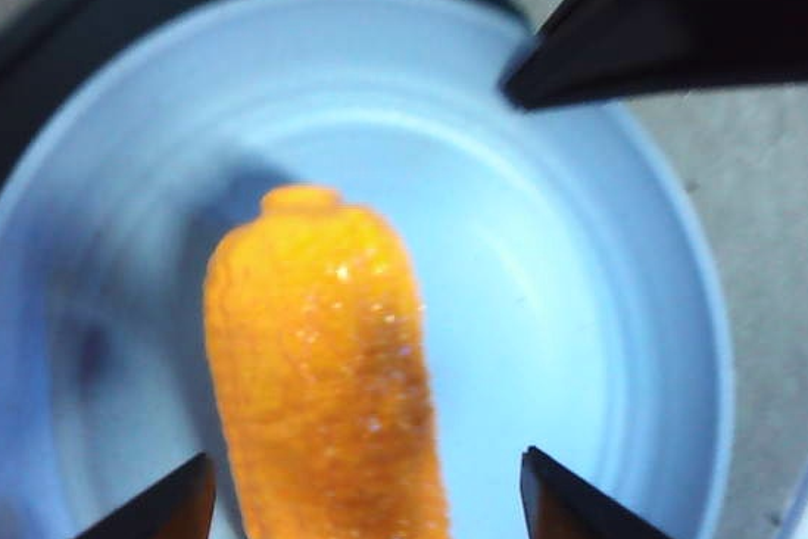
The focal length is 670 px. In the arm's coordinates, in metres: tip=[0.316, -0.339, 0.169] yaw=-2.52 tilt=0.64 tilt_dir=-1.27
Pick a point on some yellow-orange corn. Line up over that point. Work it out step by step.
Yellow-orange corn: pixel (330, 427)
Spot straight below the gripper: (344, 470)
Offset right in the image ≈ -0.004 m
Offset up in the image ≈ 0.009 m
Image right, in the arm's axes = (cos(yaw), sin(yaw)) = (cos(-2.52), sin(-2.52)) = (-0.813, -0.582)
Image up, in the arm's axes = (-sin(yaw), cos(yaw)) = (0.582, -0.813)
Move = offset right * image right + offset up * image up = -0.004 * (-0.813, -0.582) + 0.009 * (0.582, -0.813) = (0.008, -0.005) m
New position = tip + move = (0.316, -0.339) + (0.008, -0.005) = (0.324, -0.344) m
Distance to move = sqrt(0.008^2 + (-0.005)^2) = 0.009 m
Lined up before the move (within 0.02 m)? 0.009 < 0.02, so yes
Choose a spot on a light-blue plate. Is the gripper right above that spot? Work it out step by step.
Light-blue plate: pixel (580, 321)
Spot straight below the gripper: (344, 470)
Offset right in the image ≈ 0.114 m
Offset up in the image ≈ 0.059 m
Image right, in the arm's axes = (cos(yaw), sin(yaw)) = (cos(-2.52), sin(-2.52)) = (-0.813, -0.582)
Image up, in the arm's axes = (-sin(yaw), cos(yaw)) = (0.582, -0.813)
Move = offset right * image right + offset up * image up = 0.114 * (-0.813, -0.582) + 0.059 * (0.582, -0.813) = (-0.058, -0.114) m
New position = tip + move = (0.316, -0.339) + (-0.058, -0.114) = (0.258, -0.453) m
Distance to move = sqrt((-0.058)^2 + (-0.114)^2) = 0.128 m
Lined up (within 0.02 m)? 0.128 >= 0.02, so no
